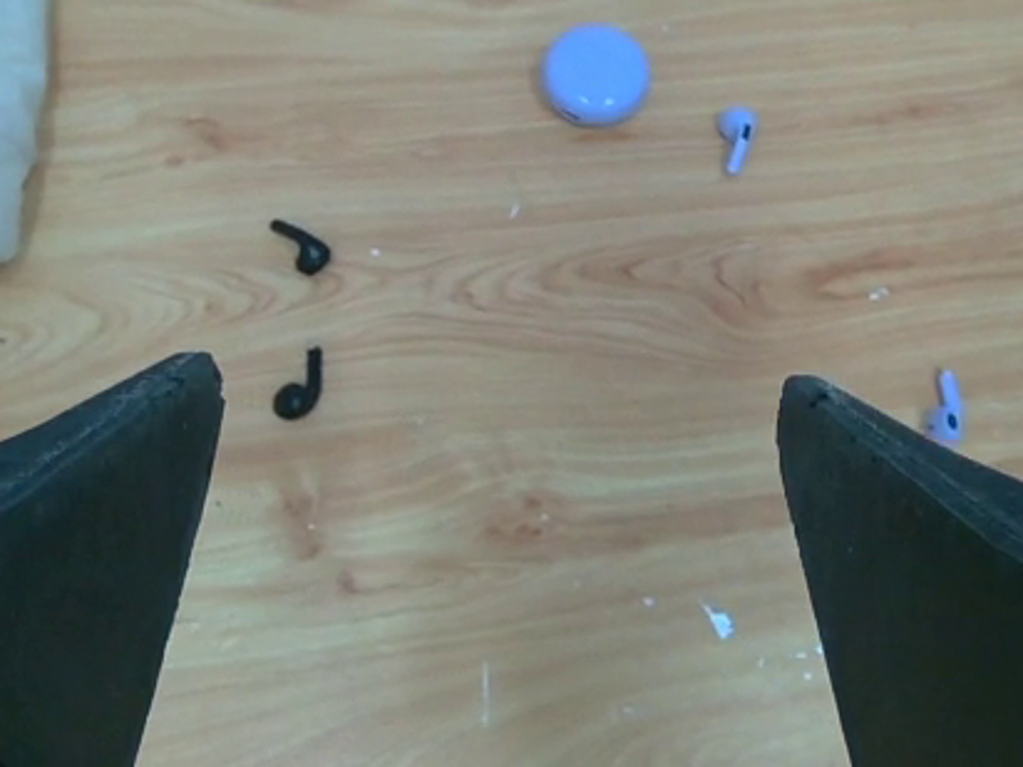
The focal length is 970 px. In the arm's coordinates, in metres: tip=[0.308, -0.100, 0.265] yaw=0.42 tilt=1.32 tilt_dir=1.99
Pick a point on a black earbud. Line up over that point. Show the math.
Black earbud: pixel (296, 398)
Spot straight below the gripper: (473, 595)
Gap right in the picture ≈ -0.075 m
Gap up in the picture ≈ 0.073 m
Picture right, in the arm's axes = (cos(yaw), sin(yaw)) = (cos(0.42), sin(0.42)) = (0.913, 0.408)
Picture up, in the arm's axes = (-sin(yaw), cos(yaw)) = (-0.408, 0.913)
Move = gap right × picture right + gap up × picture up = -0.075 × (0.913, 0.408) + 0.073 × (-0.408, 0.913) = (-0.098, 0.036) m
Target = tip + move = (0.308, -0.100) + (-0.098, 0.036) = (0.210, -0.064) m
Distance to move = √((-0.098)² + 0.036²) = 0.104 m
Lined up to begin with (within 0.02 m)? 0.104 ≥ 0.02, so no
